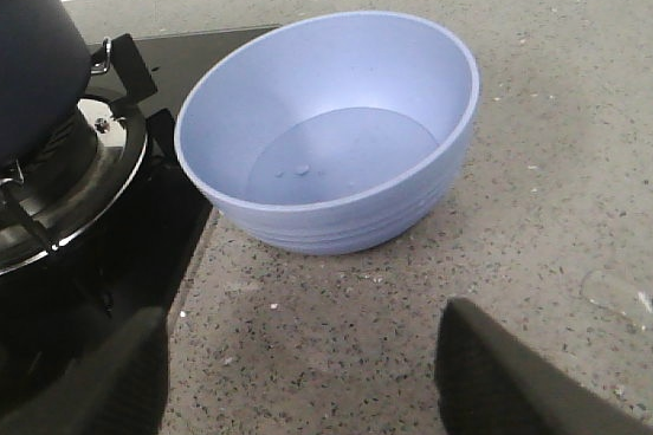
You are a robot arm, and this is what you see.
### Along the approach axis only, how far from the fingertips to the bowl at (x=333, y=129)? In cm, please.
24.5cm

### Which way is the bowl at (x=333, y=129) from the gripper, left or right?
right

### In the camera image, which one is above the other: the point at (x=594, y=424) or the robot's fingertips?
the robot's fingertips

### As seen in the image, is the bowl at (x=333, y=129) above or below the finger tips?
above

